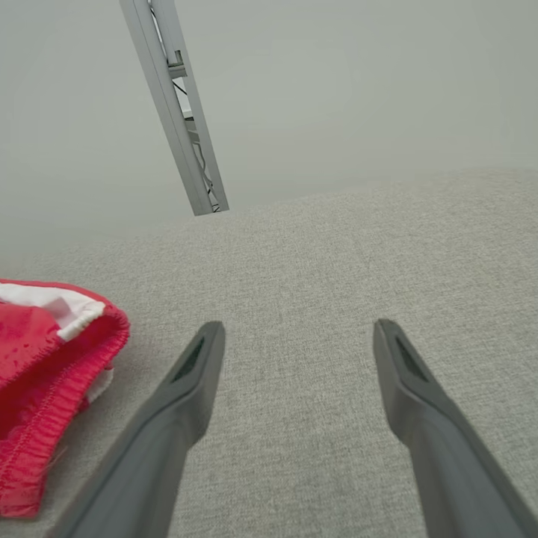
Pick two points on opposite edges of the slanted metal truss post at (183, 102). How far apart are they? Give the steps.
True size ≈ 7.1 cm
Opposite edges: (156, 109), (199, 98)
Size in pixels = √((199 - 156)² + (109 - 98)²) = 44 px
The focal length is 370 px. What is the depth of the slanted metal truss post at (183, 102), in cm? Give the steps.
Depth = focal length · true size / size in pixels = 370 · 7.1 / 44 = 59.7 cm
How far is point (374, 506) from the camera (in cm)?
13.8
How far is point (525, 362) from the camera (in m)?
0.180
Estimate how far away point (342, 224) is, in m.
0.318
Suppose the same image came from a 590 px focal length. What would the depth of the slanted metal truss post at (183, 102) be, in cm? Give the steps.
Depth = focal length · true size / size in pixels = 590 · 7.1 / 44 = 95.2 cm
